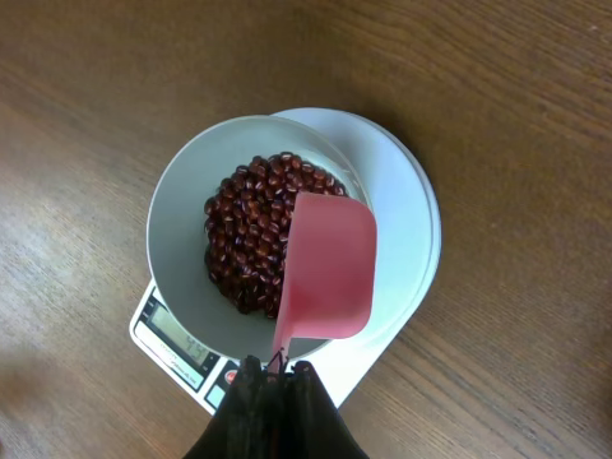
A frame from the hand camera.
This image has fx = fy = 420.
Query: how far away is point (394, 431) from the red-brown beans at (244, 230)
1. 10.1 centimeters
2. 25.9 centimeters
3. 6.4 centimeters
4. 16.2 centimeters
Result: 4. 16.2 centimeters
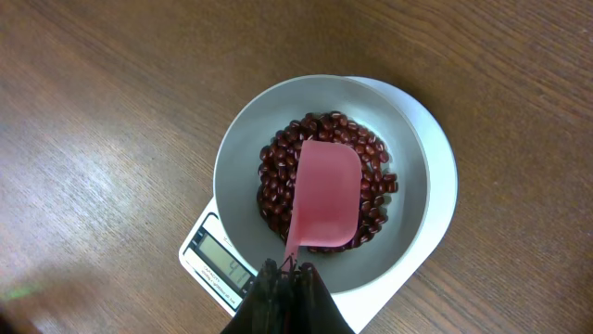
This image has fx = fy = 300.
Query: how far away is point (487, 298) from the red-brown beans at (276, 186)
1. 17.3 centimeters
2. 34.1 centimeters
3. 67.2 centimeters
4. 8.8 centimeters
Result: 1. 17.3 centimeters
